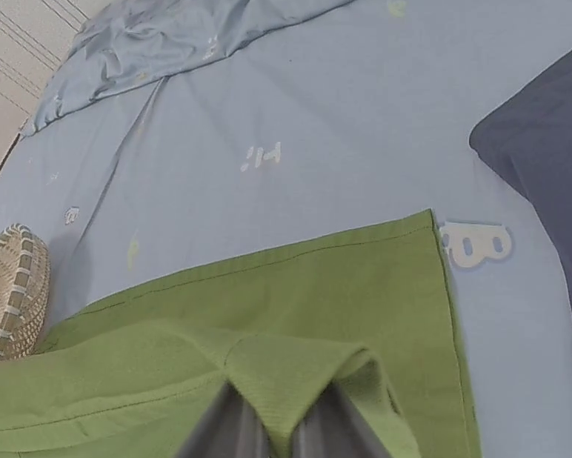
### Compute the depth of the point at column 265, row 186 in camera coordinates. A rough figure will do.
37 cm.

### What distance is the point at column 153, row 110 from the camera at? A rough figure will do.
60 cm.

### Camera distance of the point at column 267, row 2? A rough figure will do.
48 cm.

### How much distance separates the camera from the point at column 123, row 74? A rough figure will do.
73 cm.

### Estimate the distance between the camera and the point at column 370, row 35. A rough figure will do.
39 cm.

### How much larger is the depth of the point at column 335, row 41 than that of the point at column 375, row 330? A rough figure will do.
17 cm.

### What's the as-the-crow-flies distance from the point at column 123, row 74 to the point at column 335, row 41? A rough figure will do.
52 cm.

